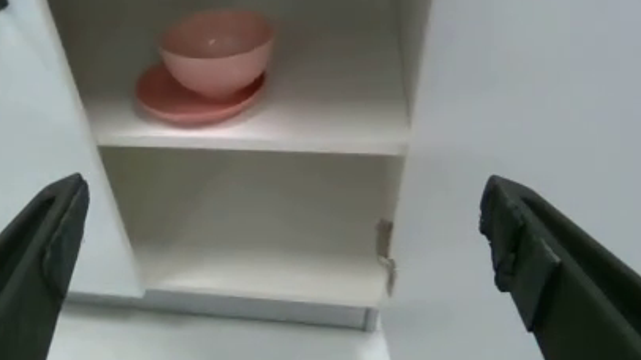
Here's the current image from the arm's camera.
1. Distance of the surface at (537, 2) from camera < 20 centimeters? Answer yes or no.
No.
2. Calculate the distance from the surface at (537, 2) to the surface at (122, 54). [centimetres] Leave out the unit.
58.7
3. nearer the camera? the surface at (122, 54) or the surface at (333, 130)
surface at (333, 130)
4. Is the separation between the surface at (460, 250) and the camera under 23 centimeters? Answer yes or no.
No.
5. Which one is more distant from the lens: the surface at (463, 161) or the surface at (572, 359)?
surface at (463, 161)
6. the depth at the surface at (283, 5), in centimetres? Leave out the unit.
82.0
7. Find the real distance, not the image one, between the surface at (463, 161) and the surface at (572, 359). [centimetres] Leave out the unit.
34.4
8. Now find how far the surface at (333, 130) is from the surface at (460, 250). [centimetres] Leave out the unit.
21.5
